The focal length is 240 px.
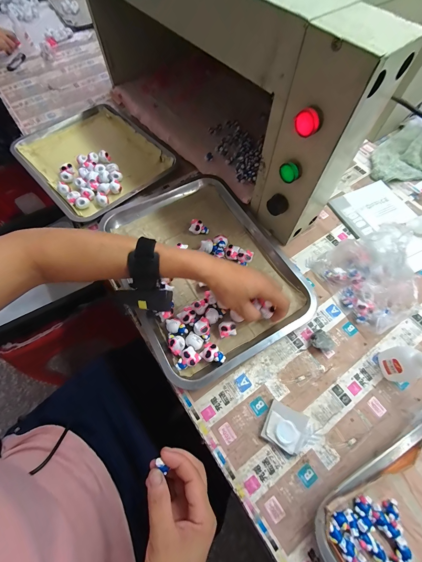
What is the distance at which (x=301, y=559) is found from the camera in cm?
27.7

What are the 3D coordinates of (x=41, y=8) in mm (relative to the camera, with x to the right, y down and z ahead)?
(-683, -1101, 986)

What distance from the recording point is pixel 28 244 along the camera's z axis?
0.257 metres

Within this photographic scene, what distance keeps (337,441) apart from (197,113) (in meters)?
0.746

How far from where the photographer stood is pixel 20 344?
0.619 meters

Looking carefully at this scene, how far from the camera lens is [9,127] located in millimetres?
865

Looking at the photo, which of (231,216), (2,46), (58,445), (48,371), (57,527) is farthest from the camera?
(2,46)

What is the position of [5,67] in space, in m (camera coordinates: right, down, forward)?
(-0.656, -0.680, 0.778)

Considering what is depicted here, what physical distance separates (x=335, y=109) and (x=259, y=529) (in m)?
0.479

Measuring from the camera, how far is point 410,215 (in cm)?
48.0

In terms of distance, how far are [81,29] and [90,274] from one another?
3.601ft

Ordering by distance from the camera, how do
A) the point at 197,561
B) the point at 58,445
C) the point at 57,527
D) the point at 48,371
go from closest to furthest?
the point at 197,561, the point at 57,527, the point at 58,445, the point at 48,371

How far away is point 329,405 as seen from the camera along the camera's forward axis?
13.65 inches

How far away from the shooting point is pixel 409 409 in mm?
345

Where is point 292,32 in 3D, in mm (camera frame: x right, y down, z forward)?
(82, -251, 246)

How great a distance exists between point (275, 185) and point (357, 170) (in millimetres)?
287

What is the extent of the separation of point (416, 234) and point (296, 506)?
1.591ft

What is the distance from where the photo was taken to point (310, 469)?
313 mm

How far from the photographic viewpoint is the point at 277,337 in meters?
0.362

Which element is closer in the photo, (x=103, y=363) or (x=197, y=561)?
(x=197, y=561)

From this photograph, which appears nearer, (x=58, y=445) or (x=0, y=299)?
(x=0, y=299)

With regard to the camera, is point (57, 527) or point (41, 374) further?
point (41, 374)

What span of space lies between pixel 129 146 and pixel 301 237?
0.461 meters
